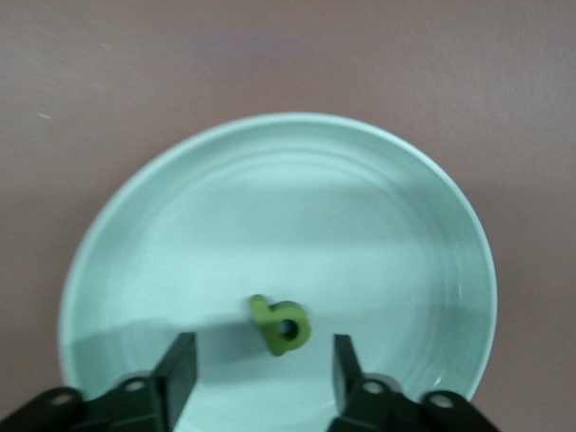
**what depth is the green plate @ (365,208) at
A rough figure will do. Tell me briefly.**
Maybe 18cm.

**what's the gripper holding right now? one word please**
nothing

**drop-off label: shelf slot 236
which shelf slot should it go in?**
slot 236

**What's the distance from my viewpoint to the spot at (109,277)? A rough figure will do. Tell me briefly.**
About 16cm.

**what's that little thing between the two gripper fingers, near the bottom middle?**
a small green piece shaped like a letter b

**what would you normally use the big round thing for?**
it's normally used for serving or eating food.

